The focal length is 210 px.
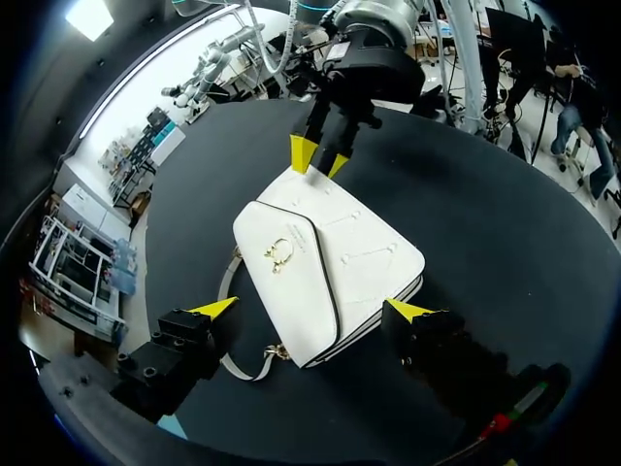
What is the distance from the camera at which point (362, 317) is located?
13.7cm

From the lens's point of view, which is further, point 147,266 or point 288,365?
point 147,266

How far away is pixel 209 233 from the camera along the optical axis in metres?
0.38

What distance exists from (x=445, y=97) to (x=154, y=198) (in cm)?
162.9

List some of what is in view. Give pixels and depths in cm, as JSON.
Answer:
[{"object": "bag", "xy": [330, 263], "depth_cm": 17.2}]

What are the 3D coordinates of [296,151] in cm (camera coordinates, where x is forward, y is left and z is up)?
(20.6, 1.5, 8.4)

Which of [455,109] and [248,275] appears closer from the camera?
[248,275]

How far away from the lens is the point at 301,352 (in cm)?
14.8

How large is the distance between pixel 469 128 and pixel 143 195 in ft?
18.19

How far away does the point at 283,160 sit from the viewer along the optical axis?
15.12 inches

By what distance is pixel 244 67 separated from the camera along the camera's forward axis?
363.1 cm

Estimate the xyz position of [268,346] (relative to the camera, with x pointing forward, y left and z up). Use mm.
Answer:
(210, 49, -133)

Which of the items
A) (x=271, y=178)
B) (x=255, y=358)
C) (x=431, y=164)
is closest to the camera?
(x=255, y=358)

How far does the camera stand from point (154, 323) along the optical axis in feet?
1.05

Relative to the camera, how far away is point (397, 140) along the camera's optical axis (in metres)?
0.29

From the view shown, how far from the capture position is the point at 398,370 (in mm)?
144

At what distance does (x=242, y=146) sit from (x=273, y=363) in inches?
21.11

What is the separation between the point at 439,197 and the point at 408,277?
138mm
